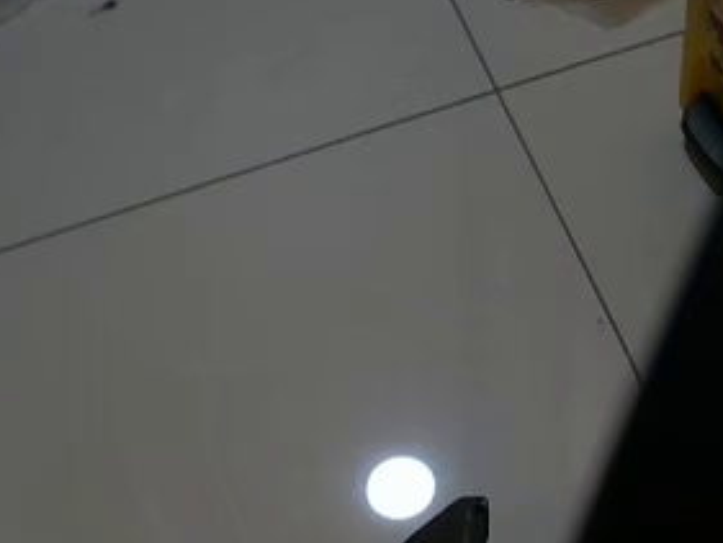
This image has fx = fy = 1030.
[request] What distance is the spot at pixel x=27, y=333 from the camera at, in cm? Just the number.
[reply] 86.5
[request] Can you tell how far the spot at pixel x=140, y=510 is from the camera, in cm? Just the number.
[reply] 76.9
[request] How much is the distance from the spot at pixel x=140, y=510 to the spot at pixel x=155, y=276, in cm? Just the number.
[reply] 19.8
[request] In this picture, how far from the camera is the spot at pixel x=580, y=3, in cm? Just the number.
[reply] 95.8
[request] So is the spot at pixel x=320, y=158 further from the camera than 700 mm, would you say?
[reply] Yes
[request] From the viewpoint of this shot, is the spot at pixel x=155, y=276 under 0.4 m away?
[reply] No
